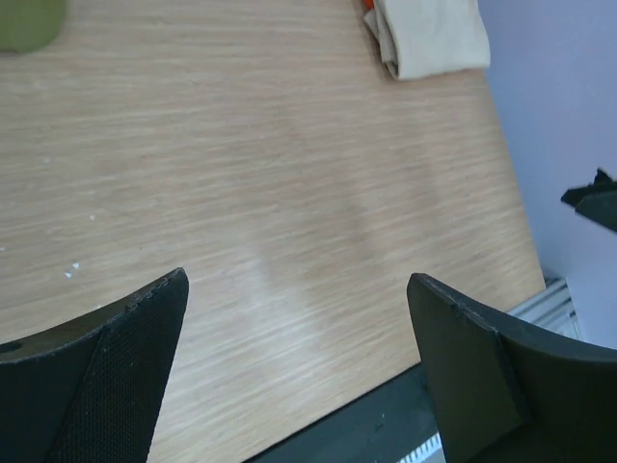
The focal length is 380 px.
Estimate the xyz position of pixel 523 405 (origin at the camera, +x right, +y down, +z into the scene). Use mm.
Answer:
(42, 34, 73)

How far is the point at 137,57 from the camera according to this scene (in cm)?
44.1

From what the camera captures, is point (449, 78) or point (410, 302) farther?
point (449, 78)

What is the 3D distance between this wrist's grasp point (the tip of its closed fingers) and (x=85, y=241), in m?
0.332

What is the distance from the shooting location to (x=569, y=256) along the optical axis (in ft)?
2.491

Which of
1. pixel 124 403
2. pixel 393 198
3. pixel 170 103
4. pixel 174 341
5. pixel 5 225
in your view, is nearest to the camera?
pixel 124 403

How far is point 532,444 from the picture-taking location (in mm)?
73

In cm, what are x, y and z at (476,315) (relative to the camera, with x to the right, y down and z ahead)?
(4.3, 2.1, 9.7)

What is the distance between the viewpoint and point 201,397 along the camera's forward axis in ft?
1.381

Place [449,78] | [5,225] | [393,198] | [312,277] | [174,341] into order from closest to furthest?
[174,341] → [5,225] → [312,277] → [393,198] → [449,78]

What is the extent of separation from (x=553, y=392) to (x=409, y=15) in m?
0.666

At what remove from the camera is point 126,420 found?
0.096m

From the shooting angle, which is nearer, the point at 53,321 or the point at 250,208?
the point at 53,321

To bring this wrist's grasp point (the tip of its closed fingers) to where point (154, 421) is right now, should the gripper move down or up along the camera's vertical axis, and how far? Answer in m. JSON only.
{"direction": "down", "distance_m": 0.040}

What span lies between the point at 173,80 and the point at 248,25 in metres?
0.143

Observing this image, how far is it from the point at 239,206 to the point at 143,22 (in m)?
0.249

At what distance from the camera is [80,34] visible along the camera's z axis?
0.416m

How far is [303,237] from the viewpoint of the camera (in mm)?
509

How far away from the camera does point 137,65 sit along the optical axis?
440 mm

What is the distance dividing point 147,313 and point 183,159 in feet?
1.226

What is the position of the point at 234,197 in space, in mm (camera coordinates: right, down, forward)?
(-93, -45, 473)

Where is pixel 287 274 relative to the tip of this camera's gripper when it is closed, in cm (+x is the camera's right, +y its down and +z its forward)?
(-2.5, 3.5, 34.2)

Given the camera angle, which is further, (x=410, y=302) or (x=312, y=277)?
(x=312, y=277)

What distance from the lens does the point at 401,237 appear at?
0.590 m

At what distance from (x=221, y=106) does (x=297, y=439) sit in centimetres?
42.7

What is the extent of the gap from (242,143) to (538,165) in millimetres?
610

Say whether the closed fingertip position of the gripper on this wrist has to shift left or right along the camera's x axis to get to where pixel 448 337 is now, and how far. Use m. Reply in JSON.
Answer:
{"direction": "right", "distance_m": 0.044}
